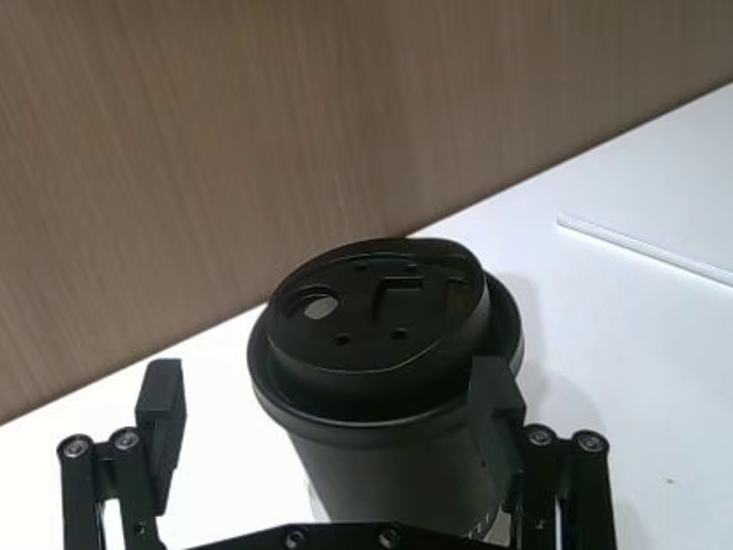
Give the 3D distance separating point [529, 311] and point [242, 18]. A rough figure will do. Reply in plain English.

Between point [529, 311] and point [242, 18], the distance is 0.21 meters.

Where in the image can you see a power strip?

I can't see the power strip here.

Could you estimate how far the cup @ [383, 376] is from the camera? A rough figure will do. Reply in plain English.

The image puts the cup @ [383, 376] at a depth of 0.19 meters.

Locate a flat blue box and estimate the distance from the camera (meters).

I don't see a flat blue box.

